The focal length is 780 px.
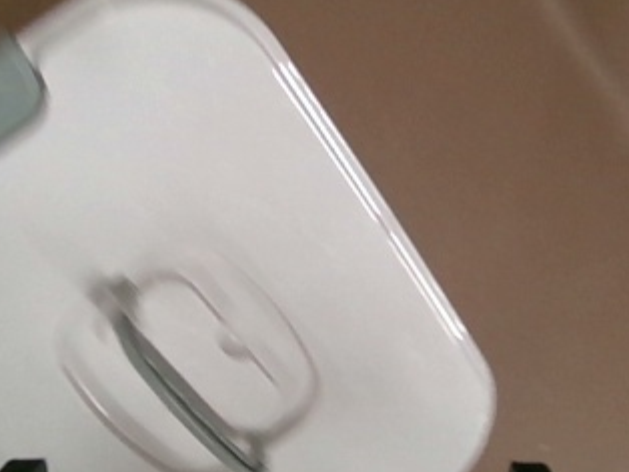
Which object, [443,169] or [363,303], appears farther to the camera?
[443,169]

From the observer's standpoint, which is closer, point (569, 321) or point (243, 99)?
point (243, 99)

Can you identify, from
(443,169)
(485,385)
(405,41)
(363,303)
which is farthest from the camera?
(443,169)

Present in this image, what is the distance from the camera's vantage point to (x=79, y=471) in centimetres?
37.6

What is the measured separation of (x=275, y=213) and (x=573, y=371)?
1.289 feet

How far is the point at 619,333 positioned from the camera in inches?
25.30

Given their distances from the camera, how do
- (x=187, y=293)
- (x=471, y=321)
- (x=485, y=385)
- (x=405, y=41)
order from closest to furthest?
1. (x=187, y=293)
2. (x=485, y=385)
3. (x=405, y=41)
4. (x=471, y=321)

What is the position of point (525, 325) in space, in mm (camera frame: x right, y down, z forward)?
(167, 70, 612)

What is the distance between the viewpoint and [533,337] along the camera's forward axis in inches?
24.33

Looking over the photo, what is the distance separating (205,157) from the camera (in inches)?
13.07

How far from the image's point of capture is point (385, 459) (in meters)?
0.425

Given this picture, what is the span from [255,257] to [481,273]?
0.271m

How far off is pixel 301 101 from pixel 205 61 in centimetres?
4.7

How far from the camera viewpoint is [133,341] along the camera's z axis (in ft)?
1.142

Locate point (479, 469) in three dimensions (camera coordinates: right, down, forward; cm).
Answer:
(13.9, 19.6, 65.4)

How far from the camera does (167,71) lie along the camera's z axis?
1.028 ft

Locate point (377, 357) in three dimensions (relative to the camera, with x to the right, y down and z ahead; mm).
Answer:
(32, 62, 399)

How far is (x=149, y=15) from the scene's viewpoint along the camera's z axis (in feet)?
0.995

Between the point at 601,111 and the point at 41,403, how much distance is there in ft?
1.403

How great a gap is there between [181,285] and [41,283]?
60mm

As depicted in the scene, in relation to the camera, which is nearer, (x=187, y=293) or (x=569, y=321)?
(x=187, y=293)

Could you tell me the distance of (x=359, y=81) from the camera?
0.503m

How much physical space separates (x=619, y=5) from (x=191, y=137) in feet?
1.176
